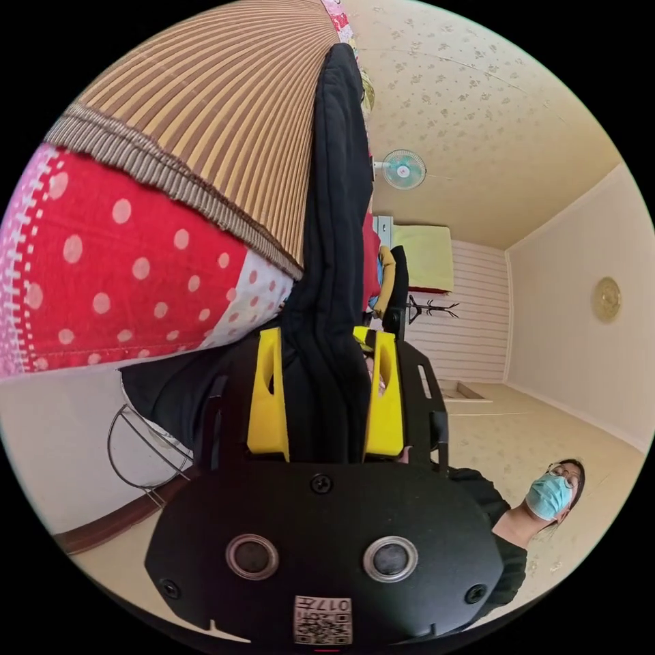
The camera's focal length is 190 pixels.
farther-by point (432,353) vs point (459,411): 3.7 feet
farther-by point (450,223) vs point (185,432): 6.5 feet
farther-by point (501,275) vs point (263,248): 7.5 feet
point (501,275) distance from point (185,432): 12.8 feet
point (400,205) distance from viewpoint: 6.6 feet
